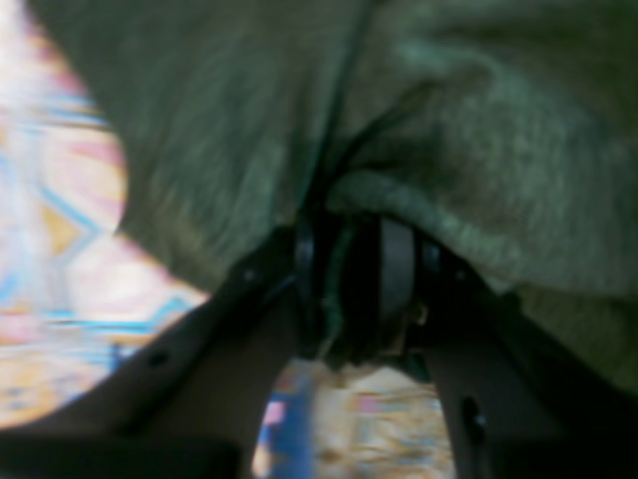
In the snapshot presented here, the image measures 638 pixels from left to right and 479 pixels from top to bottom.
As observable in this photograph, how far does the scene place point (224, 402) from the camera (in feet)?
0.230

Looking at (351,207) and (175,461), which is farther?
(351,207)

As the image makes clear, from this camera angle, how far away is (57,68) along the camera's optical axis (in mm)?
115

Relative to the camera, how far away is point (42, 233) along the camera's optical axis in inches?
4.99

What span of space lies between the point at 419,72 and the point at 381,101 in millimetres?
13

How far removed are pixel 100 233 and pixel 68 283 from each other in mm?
21

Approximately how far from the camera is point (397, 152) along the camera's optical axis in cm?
10.0

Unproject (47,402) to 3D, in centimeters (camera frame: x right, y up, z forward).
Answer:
(-9.6, -5.8, 14.1)

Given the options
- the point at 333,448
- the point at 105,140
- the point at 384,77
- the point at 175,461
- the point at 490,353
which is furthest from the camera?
the point at 333,448

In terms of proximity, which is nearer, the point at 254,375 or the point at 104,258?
the point at 254,375

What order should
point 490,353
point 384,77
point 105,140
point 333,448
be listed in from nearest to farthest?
1. point 490,353
2. point 384,77
3. point 105,140
4. point 333,448

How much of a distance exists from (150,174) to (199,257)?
0.088 feet

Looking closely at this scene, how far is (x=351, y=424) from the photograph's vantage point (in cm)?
13.6

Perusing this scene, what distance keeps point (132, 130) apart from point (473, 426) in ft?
0.378

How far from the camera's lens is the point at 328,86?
9.7 centimetres

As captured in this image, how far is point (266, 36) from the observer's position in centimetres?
9.7

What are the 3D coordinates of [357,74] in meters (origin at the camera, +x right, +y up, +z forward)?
(0.011, 0.044, 0.097)

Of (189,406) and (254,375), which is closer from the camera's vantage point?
(189,406)

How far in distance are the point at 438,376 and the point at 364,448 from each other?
0.069 m

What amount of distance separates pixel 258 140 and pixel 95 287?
78 millimetres

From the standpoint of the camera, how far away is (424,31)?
9.4cm

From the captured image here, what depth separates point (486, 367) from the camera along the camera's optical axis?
0.065m

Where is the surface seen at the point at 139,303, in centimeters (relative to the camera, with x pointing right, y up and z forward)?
(-6.0, -2.2, 13.1)
